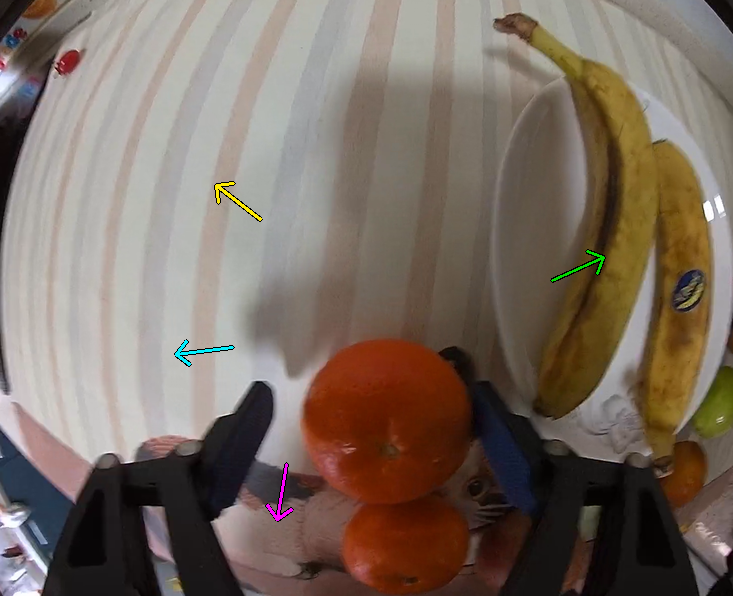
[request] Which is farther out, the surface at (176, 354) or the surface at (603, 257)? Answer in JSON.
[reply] {"answer": "surface at (176, 354)"}
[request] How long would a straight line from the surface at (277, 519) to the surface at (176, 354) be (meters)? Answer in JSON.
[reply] {"answer_m": 0.113}
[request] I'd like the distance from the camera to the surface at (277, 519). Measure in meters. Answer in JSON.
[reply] {"answer_m": 0.145}
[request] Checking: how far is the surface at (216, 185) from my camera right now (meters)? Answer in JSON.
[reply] {"answer_m": 0.134}
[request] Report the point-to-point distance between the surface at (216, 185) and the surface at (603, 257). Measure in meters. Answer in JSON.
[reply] {"answer_m": 0.179}
